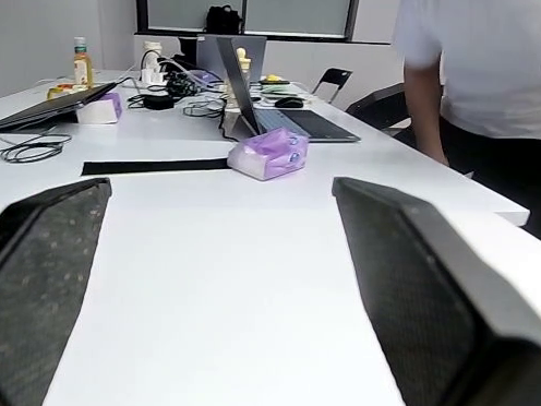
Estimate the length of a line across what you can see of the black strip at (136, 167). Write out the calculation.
Physical span ≈ 25.2 cm
Endpoints: (83, 169), (227, 165)
Span in pixels = √((227 - 83)² + (169 - 165)²) = 144 px
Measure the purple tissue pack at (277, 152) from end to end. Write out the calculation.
Physical span ≈ 14.2 cm
Endpoints: (233, 167), (307, 143)
Span in pixels = √((307 - 233)² + (167 - 143)²) = 78 px
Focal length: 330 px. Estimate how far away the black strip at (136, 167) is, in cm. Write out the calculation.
Distance from the camera = focal length · physical span / span in pixels = 330 · 25.2 / 144 = 57.8 cm
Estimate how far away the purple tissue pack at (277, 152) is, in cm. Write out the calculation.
Distance from the camera = focal length · physical span / span in pixels = 330 · 14.2 / 78 = 60.1 cm
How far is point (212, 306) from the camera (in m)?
0.295
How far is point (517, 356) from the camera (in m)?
0.046
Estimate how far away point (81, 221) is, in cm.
8.4
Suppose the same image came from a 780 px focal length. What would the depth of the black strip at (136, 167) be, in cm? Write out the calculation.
Distance from the camera = focal length · physical span / span in pixels = 780 · 25.2 / 144 = 136.5 cm
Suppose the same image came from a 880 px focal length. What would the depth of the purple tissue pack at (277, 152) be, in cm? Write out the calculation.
Distance from the camera = focal length · physical span / span in pixels = 880 · 14.2 / 78 = 160.2 cm
